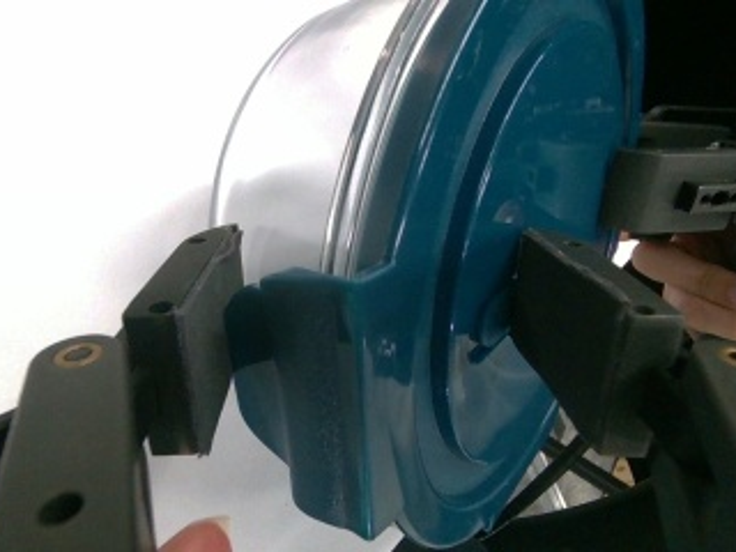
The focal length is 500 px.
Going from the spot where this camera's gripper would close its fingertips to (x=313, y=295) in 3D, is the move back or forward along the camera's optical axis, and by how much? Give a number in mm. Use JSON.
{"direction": "back", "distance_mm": 30}

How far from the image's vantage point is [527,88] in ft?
0.329

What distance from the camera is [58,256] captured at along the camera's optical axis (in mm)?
126

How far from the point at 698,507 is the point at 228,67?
188 mm

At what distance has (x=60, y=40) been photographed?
143 millimetres

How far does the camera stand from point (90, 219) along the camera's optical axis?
0.442ft

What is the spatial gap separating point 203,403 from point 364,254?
3.6cm

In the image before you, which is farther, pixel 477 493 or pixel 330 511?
pixel 477 493

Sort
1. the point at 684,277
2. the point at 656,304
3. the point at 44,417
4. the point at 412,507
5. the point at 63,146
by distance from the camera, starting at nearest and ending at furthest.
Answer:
1. the point at 44,417
2. the point at 656,304
3. the point at 412,507
4. the point at 63,146
5. the point at 684,277

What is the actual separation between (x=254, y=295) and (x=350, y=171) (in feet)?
0.094

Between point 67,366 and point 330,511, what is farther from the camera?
point 330,511

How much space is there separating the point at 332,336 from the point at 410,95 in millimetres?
41

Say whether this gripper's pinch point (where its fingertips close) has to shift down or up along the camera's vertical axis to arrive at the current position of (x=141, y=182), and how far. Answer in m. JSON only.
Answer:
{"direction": "up", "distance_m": 0.024}

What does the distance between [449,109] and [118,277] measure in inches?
4.03

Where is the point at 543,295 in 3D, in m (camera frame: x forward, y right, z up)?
(0.101, 0.035, -0.004)

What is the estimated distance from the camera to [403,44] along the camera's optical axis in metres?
0.084

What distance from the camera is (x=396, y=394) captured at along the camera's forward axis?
0.088m

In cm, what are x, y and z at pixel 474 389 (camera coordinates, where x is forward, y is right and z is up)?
(12.2, 2.6, -2.7)

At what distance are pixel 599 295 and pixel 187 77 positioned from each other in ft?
0.500

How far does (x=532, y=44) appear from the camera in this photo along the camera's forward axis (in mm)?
100

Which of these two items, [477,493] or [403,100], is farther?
[477,493]

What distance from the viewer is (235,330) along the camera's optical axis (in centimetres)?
9.3

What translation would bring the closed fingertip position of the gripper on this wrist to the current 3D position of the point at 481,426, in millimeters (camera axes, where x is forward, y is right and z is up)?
(27, 30, -45)

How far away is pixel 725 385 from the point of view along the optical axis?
0.219ft

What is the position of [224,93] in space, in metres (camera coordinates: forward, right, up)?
(0.181, -0.053, 0.067)

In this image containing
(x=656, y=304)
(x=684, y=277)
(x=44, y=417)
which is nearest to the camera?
(x=44, y=417)

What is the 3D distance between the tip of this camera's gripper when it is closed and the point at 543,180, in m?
0.047
